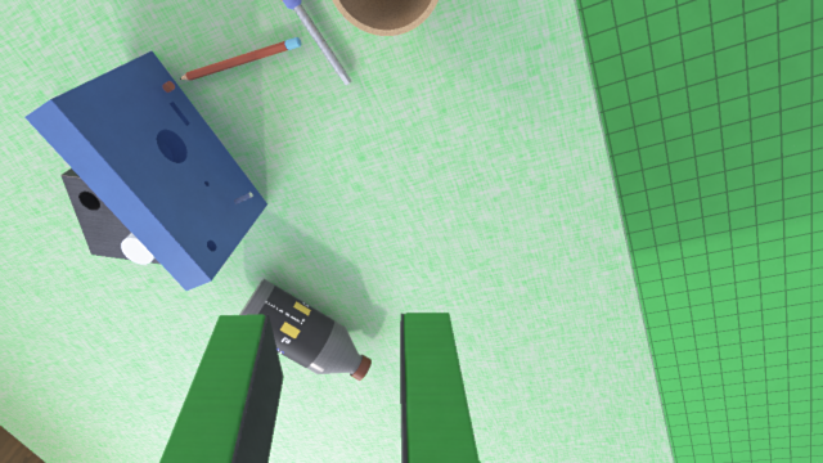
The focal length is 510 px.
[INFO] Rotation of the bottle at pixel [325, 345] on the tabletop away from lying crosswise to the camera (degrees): 35
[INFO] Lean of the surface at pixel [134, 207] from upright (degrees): 90
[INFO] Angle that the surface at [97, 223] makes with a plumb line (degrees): 90
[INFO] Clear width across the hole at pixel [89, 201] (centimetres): 2.4
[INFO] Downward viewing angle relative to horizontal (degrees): 55
